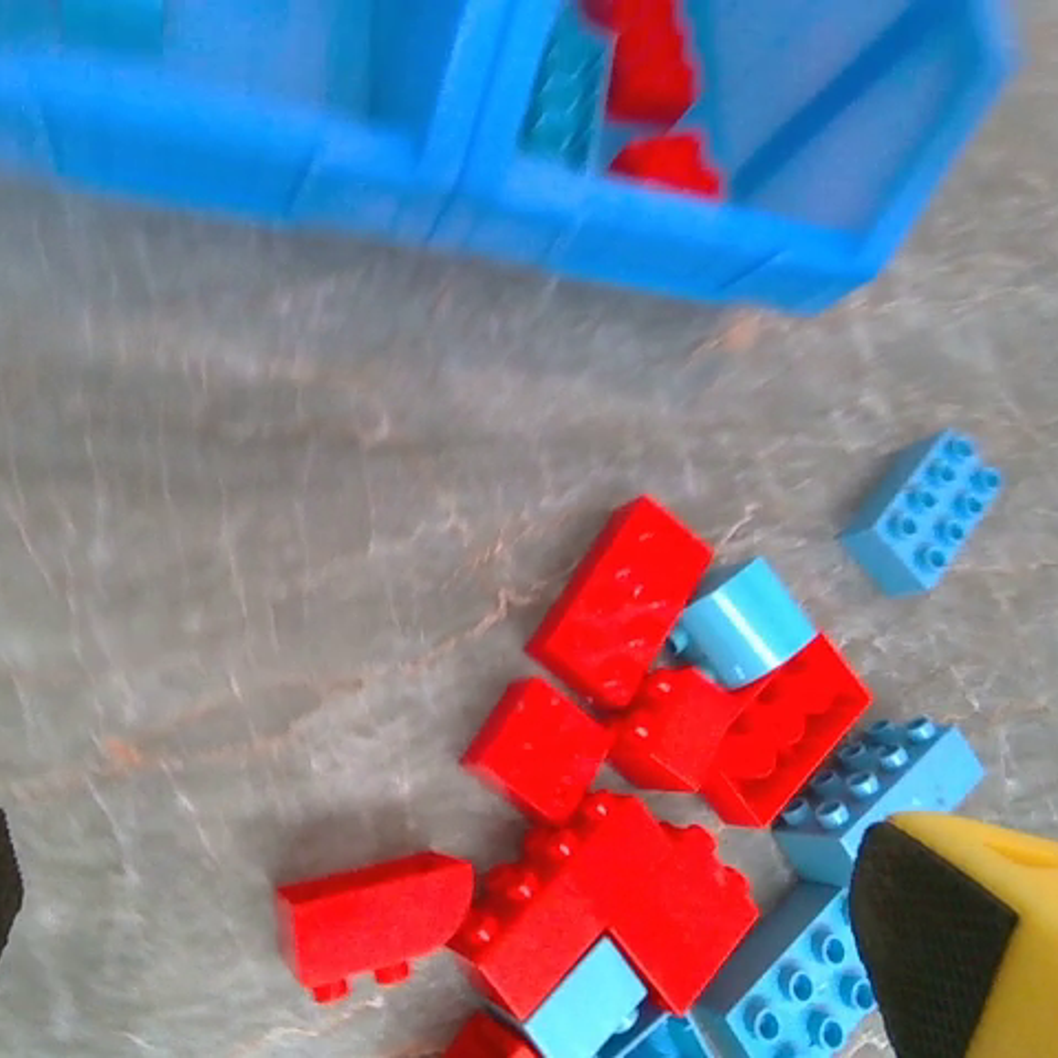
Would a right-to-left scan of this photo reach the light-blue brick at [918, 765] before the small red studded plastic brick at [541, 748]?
Yes.
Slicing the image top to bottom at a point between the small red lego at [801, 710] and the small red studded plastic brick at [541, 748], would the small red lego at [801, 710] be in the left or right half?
Right.
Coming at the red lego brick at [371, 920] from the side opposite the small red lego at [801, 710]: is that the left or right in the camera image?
Left.
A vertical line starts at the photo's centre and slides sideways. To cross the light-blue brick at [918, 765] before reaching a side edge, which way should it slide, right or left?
Right.
